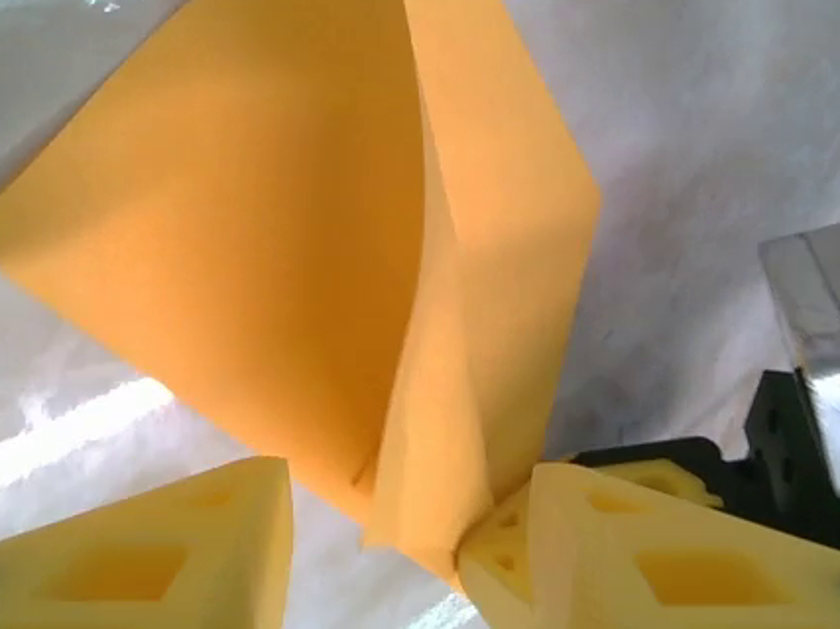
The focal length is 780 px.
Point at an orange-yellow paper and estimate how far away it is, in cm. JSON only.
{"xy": [315, 209], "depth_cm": 14.0}
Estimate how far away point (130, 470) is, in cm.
13.3
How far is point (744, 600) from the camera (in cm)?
6.9
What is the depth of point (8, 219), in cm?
10.8
